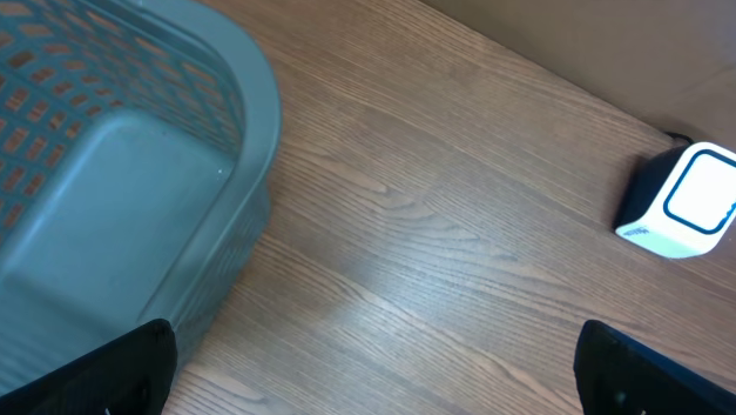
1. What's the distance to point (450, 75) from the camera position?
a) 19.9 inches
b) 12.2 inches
a
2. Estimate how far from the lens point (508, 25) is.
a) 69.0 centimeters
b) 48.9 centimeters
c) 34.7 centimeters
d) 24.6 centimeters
b
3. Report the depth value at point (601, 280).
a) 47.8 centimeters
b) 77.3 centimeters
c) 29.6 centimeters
a
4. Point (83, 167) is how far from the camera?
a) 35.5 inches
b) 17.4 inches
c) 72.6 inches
b
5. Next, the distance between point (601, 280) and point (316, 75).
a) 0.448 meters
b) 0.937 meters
a
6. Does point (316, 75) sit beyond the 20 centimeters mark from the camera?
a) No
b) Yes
b
